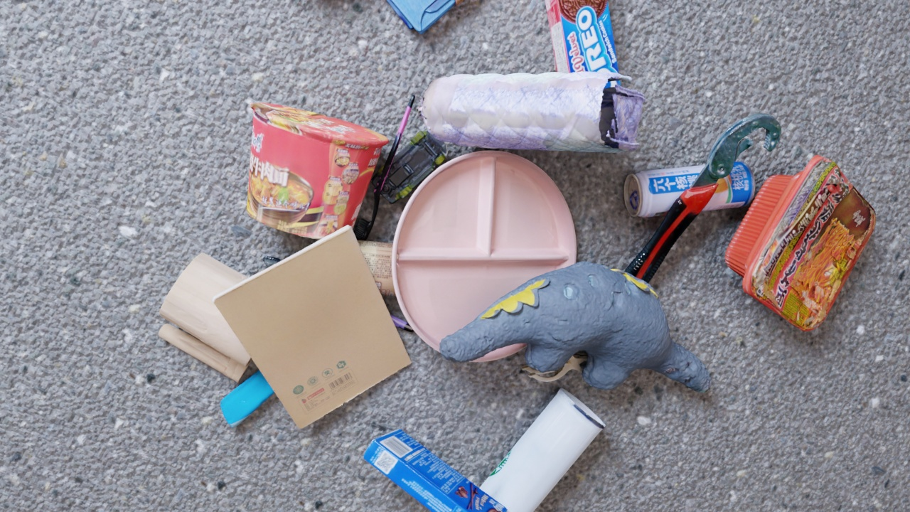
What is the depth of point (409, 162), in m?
0.698
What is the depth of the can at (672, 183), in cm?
74.6
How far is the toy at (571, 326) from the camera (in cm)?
71.6
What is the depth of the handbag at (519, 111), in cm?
64.2
